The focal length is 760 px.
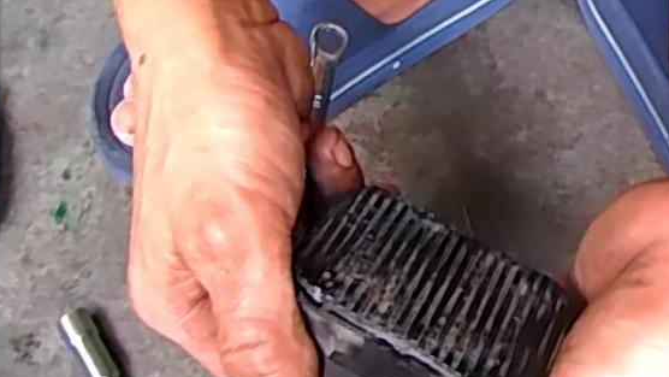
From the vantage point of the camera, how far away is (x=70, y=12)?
0.501 m

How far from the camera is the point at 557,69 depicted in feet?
1.401

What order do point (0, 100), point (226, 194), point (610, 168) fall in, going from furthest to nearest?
point (0, 100) > point (610, 168) > point (226, 194)

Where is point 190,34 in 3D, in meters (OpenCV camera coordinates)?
(-0.042, -0.046, 0.228)

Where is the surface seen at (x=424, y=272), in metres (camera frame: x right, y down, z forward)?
(0.027, 0.024, 0.225)

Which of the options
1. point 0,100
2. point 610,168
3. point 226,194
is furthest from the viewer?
point 0,100

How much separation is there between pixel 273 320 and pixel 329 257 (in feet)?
0.079

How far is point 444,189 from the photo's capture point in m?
0.400

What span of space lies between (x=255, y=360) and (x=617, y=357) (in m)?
0.093

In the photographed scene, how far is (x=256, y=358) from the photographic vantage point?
0.701 feet

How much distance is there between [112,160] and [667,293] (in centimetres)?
30.2

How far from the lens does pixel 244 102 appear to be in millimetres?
222

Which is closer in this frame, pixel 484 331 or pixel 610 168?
pixel 484 331

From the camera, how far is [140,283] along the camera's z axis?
0.784ft

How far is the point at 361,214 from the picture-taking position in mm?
235

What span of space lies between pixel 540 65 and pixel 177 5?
0.261 m

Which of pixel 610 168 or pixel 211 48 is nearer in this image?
pixel 211 48

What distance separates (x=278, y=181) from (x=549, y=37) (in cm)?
27.5

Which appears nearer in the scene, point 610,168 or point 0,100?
point 610,168

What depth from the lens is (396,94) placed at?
43.7 cm

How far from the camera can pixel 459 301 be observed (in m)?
0.220

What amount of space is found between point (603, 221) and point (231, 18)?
5.12 inches

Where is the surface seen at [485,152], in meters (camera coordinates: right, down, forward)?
(0.082, -0.020, 0.407)
